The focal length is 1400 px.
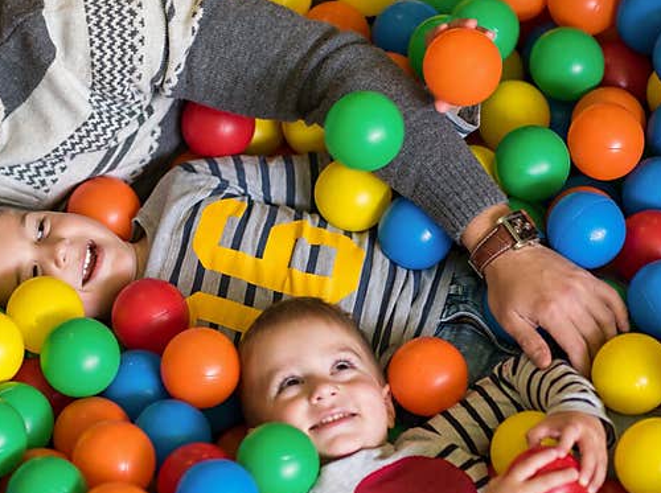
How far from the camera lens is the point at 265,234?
208cm

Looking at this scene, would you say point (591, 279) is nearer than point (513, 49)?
Yes

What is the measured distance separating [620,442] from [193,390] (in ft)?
1.79

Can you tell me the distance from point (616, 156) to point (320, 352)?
0.58 meters

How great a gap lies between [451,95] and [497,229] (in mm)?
211

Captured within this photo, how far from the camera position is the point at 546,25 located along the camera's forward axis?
243 cm

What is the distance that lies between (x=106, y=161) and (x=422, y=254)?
0.54 metres

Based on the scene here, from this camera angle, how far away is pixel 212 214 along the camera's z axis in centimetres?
209

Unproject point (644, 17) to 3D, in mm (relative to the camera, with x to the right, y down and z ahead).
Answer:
(495, -361, 2257)

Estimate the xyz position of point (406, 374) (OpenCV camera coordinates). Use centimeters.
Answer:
(10, 17, 185)

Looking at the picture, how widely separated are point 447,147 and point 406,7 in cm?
46

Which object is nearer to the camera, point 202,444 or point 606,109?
point 202,444

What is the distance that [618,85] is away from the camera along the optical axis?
2291 mm

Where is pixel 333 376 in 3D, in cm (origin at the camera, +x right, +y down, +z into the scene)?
(0, 16, 176)

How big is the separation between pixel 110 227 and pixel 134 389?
0.35 metres

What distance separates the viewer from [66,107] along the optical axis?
6.91 feet

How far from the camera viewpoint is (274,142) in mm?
2312

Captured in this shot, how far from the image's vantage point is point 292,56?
6.85ft

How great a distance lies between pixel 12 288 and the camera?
80.0 inches

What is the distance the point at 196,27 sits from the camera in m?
2.08
